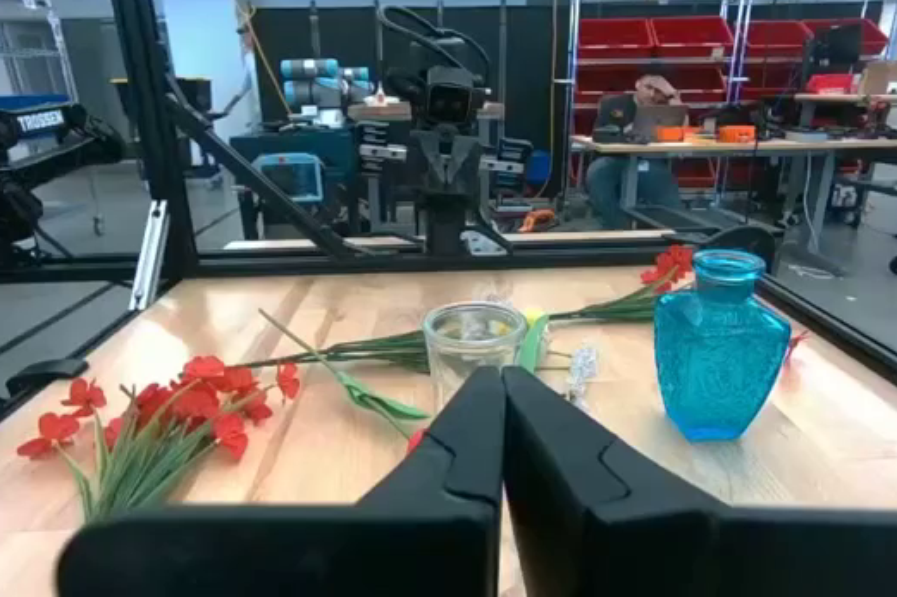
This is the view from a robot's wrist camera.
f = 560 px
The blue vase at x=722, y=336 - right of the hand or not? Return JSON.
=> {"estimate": true}
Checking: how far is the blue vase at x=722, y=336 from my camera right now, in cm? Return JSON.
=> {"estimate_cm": 35.2}
